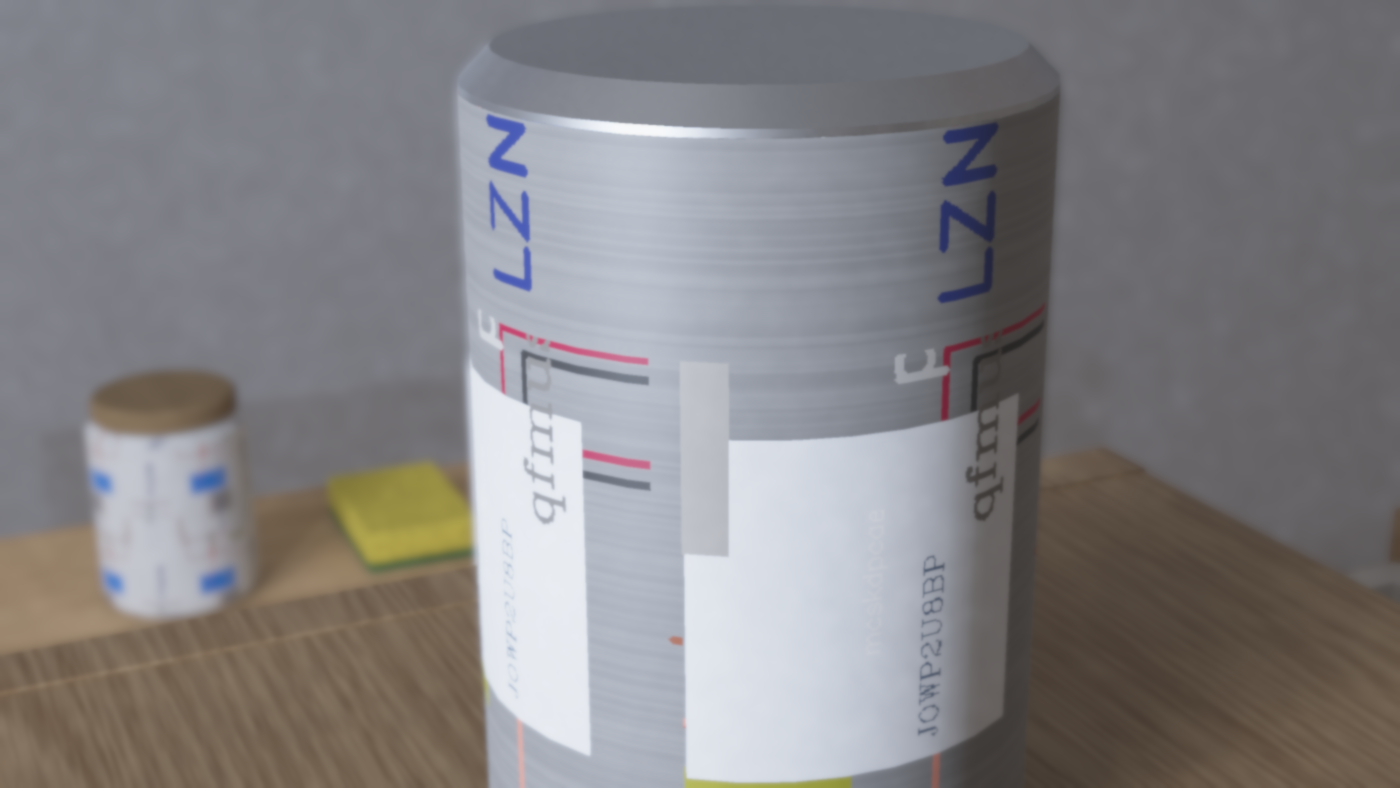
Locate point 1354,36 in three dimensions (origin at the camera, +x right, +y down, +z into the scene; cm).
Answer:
(105.3, -57.5, 308.4)

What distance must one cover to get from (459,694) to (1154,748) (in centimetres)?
10.9

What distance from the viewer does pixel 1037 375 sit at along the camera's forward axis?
233mm

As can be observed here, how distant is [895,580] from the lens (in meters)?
0.22

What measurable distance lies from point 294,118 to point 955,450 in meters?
2.26

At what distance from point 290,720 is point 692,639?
103 millimetres

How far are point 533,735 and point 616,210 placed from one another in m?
0.07

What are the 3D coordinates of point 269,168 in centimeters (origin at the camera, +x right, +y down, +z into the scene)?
(-53.8, -28.2, 239.5)

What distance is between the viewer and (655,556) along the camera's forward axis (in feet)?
0.72

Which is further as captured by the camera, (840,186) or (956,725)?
(956,725)

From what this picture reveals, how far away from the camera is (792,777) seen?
22.7 cm

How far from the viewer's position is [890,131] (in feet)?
0.67

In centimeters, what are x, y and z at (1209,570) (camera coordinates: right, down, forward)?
(9.3, 3.2, 35.2)

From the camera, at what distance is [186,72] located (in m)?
2.32

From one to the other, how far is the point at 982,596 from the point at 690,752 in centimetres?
4.0

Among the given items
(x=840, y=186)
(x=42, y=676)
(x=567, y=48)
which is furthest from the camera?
(x=42, y=676)

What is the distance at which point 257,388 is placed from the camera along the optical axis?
2472 millimetres

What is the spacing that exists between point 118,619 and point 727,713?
0.95 metres

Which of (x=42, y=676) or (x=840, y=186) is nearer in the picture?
(x=840, y=186)

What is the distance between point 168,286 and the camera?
2.38 m

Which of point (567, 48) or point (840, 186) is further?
point (567, 48)

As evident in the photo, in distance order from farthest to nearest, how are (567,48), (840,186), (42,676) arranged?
1. (42,676)
2. (567,48)
3. (840,186)

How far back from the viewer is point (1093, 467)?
400mm
